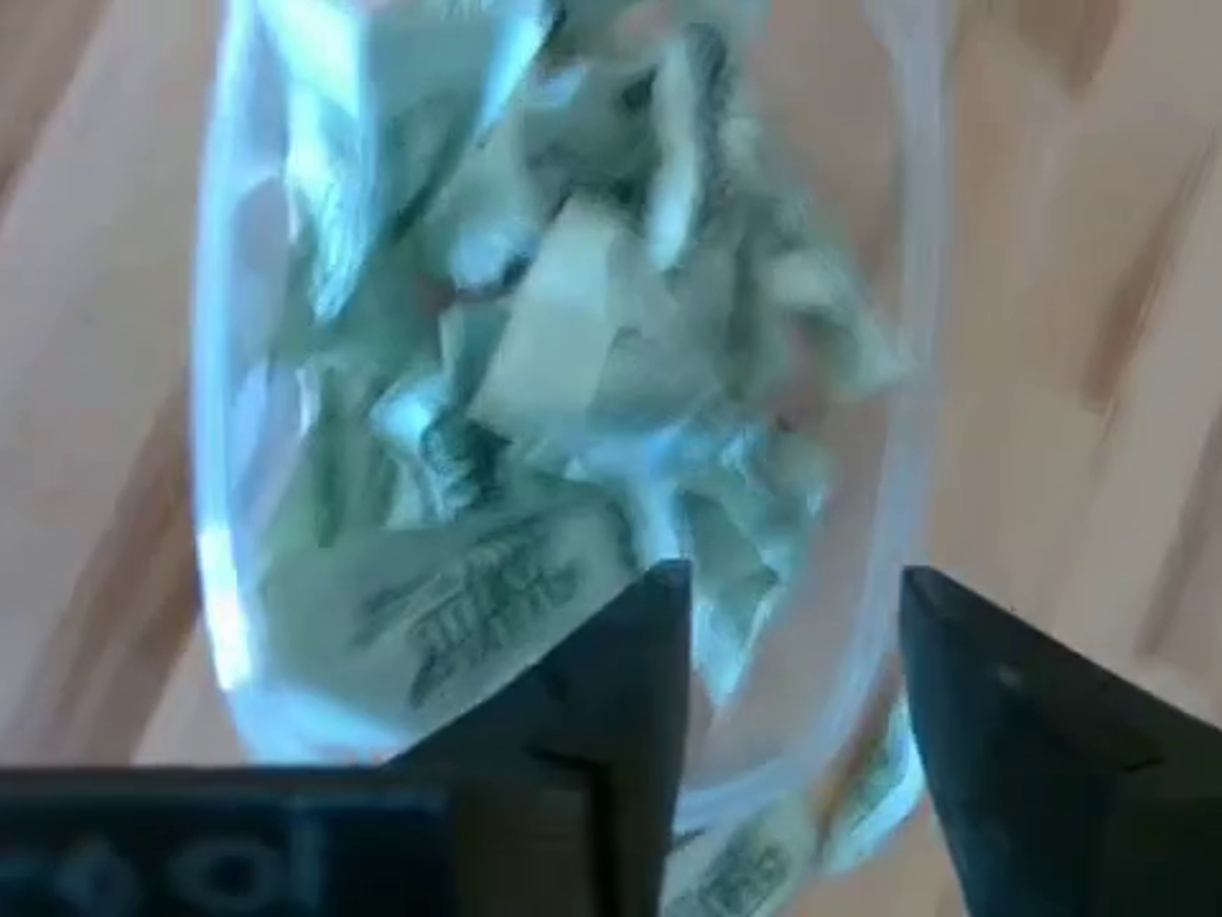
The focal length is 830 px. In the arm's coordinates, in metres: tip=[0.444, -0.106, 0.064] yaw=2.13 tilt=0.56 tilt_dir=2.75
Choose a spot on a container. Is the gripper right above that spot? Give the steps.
Container: pixel (846, 52)
Going straight down, the gripper lands at: (647, 555)
Error right in the picture ≈ 0.042 m
Error up in the picture ≈ 0.103 m
Picture right, in the arm's axes = (cos(yaw), sin(yaw)) = (cos(2.13), sin(2.13)) = (-0.531, 0.848)
Picture up, in the arm's axes = (-sin(yaw), cos(yaw)) = (-0.848, -0.531)
Move = error right × picture right + error up × picture up = 0.042 × (-0.531, 0.848) + 0.103 × (-0.848, -0.531) = (-0.110, -0.019) m
Target = tip + move = (0.444, -0.106) + (-0.110, -0.019) = (0.334, -0.125) m
Distance to move = √((-0.110)² + (-0.019)²) = 0.112 m
Lined up (within 0.02 m)? 0.112 ≥ 0.02, so no
